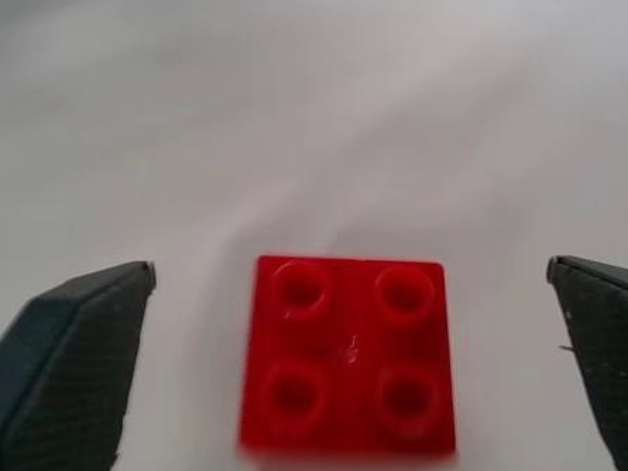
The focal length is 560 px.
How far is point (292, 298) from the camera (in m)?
0.108
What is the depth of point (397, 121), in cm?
17.2
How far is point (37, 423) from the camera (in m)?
0.061
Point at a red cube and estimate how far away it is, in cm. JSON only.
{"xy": [347, 351], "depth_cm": 10.0}
